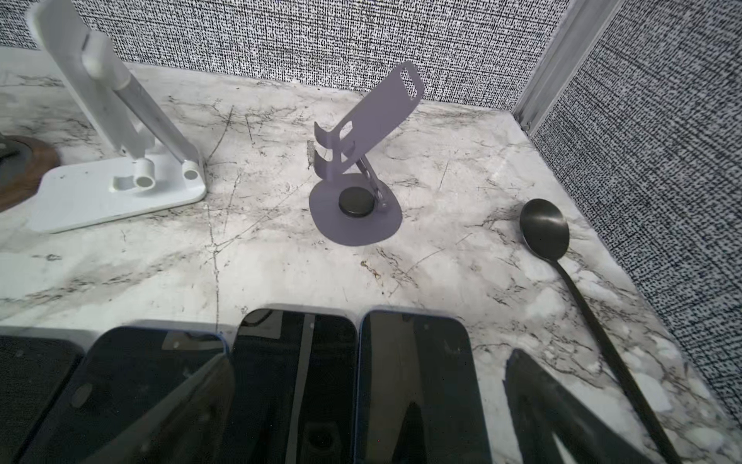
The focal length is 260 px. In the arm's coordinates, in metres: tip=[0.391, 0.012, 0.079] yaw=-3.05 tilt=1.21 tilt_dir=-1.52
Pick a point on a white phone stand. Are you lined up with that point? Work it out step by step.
White phone stand: pixel (89, 194)
Where the gripper would land, going straight down: (343, 403)
Error right in the image ~ -0.202 m
Error up in the image ~ 0.125 m
Image right, in the arm's axes = (cos(yaw), sin(yaw)) = (cos(-3.05), sin(-3.05)) = (-0.996, -0.091)
Image up, in the arm's axes = (-sin(yaw), cos(yaw)) = (0.091, -0.996)
Move = error right * image right + error up * image up = -0.202 * (-0.996, -0.091) + 0.125 * (0.091, -0.996) = (0.213, -0.106) m
New position = tip + move = (0.391, 0.012) + (0.213, -0.106) = (0.604, -0.094) m
Distance to move = sqrt(0.213**2 + (-0.106)**2) = 0.238 m
Lined up (within 0.02 m)? 0.238 >= 0.02, so no
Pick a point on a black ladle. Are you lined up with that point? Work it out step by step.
Black ladle: pixel (545, 227)
Where the gripper would land, going straight down: (343, 403)
Error right in the image ~ 0.174 m
Error up in the image ~ 0.126 m
Image right, in the arm's axes = (cos(yaw), sin(yaw)) = (cos(-3.05), sin(-3.05)) = (-0.996, -0.091)
Image up, in the arm's axes = (-sin(yaw), cos(yaw)) = (0.091, -0.996)
Move = error right * image right + error up * image up = 0.174 * (-0.996, -0.091) + 0.126 * (0.091, -0.996) = (-0.162, -0.141) m
New position = tip + move = (0.391, 0.012) + (-0.162, -0.141) = (0.229, -0.129) m
Distance to move = sqrt((-0.162)**2 + (-0.141)**2) = 0.215 m
Lined up (within 0.02 m)? 0.215 >= 0.02, so no
